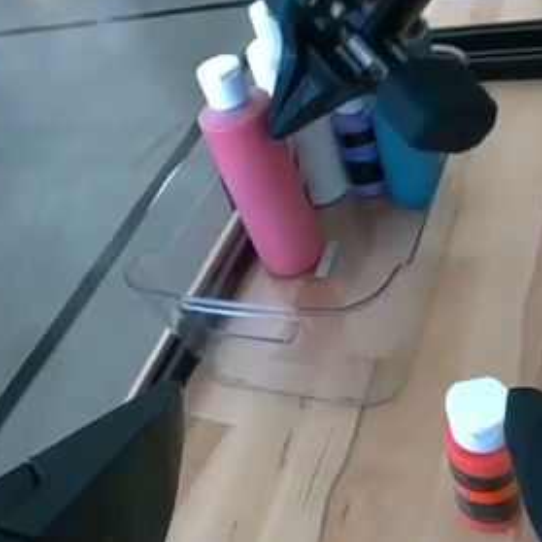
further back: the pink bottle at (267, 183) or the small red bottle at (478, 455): the pink bottle
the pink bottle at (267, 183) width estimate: 50 mm
